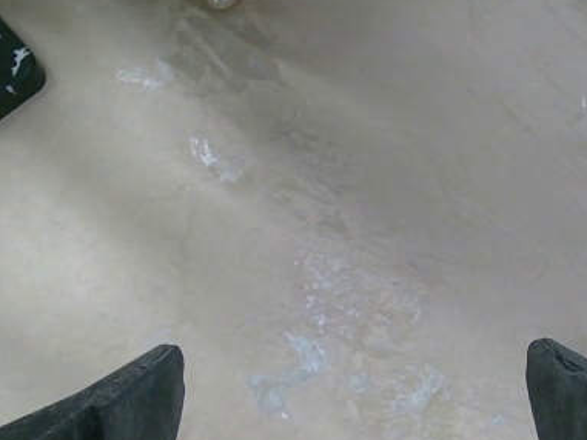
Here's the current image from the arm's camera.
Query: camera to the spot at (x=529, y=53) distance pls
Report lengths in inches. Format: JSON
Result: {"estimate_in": 18.3}
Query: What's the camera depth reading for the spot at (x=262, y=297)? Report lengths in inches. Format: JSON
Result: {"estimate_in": 16.1}
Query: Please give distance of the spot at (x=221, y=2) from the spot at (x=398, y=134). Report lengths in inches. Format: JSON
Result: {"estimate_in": 6.4}
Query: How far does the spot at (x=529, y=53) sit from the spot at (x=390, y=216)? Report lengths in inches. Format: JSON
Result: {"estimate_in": 6.9}
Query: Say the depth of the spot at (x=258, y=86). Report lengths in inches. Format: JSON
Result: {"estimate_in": 18.1}
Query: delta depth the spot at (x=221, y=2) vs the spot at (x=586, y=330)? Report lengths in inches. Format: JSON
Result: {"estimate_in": 2.8}
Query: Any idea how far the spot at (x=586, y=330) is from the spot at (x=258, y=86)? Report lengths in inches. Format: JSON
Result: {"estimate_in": 11.5}
